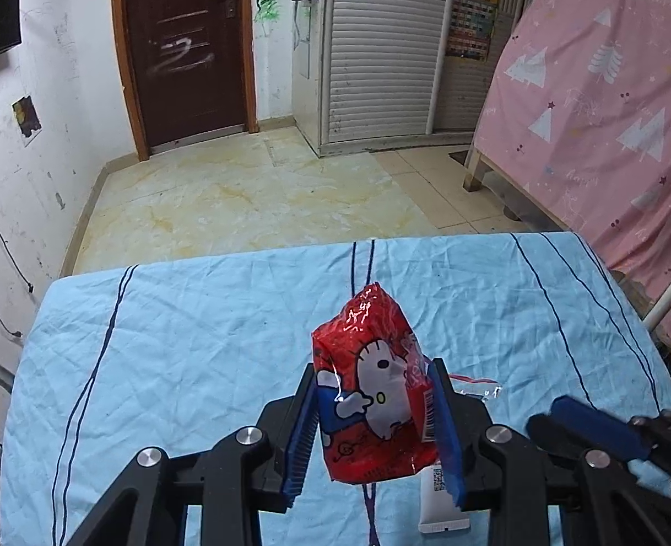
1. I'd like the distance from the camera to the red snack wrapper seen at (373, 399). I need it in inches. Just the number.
3.9
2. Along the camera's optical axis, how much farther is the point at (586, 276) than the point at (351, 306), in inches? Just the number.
6.0
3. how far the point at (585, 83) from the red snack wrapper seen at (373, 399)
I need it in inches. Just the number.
59.0
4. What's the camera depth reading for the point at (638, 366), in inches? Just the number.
7.7
